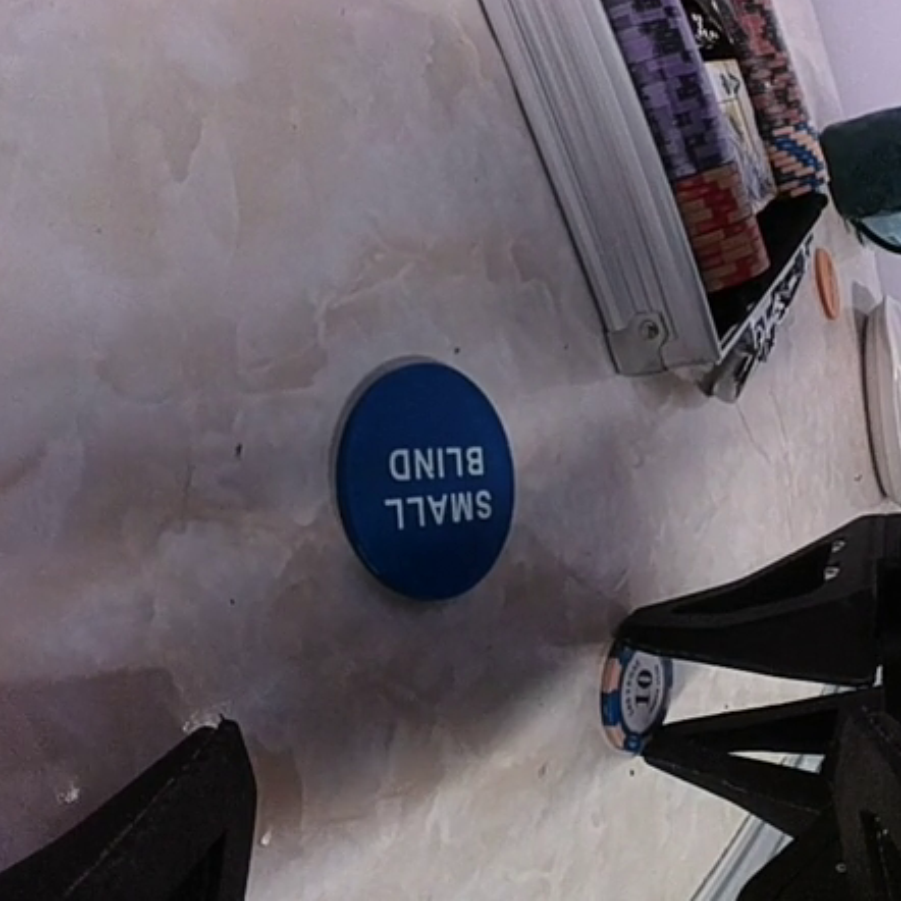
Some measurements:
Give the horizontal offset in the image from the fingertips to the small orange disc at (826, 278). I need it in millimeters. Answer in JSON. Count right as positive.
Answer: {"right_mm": 199}
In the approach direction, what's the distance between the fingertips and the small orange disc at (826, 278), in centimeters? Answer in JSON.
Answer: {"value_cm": 38.4}
